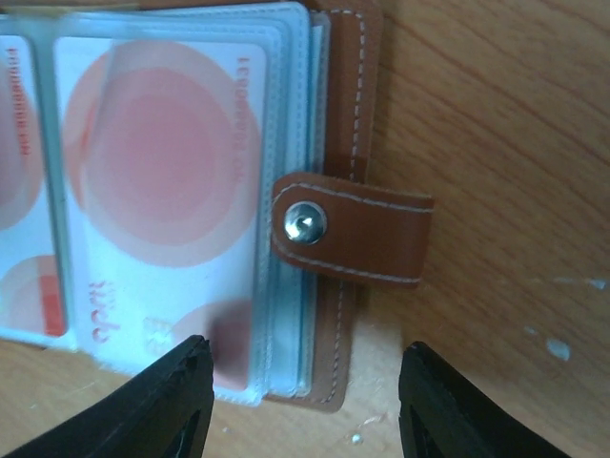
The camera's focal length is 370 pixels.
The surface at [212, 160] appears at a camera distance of 8.7 centimeters.
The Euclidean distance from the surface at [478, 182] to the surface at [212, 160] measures 6.2 centimeters.
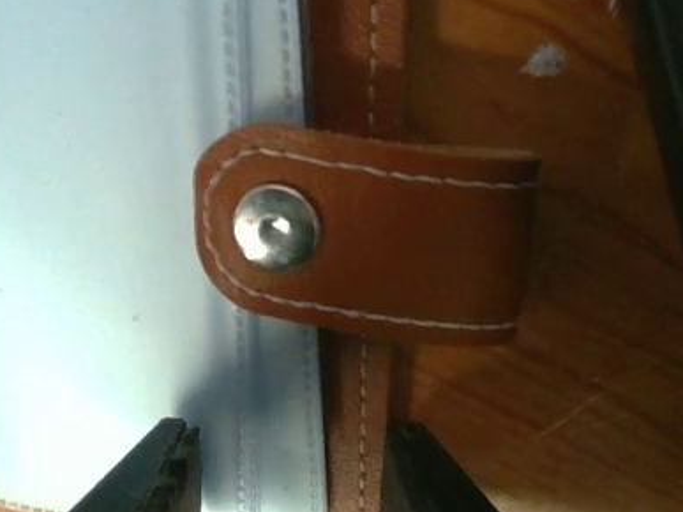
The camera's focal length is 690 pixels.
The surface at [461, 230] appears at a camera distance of 7.0 centimeters.
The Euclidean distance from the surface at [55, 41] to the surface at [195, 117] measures 1.9 centimeters.
